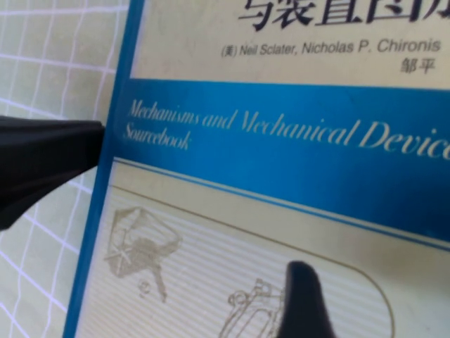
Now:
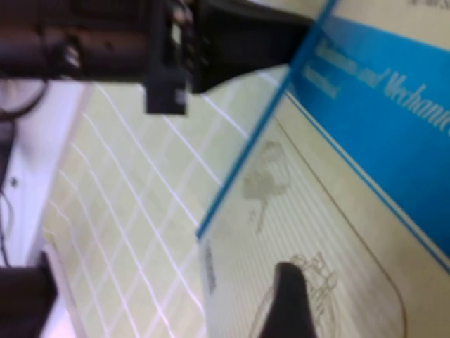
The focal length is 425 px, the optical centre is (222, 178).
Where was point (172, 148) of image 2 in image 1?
[37, 243]
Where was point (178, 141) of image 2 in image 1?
[42, 233]
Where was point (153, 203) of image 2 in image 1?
[26, 314]
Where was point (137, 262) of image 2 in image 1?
out of view
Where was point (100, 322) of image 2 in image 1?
out of view
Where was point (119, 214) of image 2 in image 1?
out of view
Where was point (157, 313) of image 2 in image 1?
out of view
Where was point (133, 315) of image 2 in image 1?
out of view
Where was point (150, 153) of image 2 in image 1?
[14, 258]
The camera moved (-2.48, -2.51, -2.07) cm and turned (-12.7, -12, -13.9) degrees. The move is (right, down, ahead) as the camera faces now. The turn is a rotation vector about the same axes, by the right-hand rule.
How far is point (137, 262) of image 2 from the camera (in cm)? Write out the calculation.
Same point in image 1: out of view, so can't triangulate
Estimated depth ≈ 38.1 cm
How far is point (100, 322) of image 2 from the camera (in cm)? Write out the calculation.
Same point in image 1: out of view, so can't triangulate
Estimated depth ≈ 41.7 cm
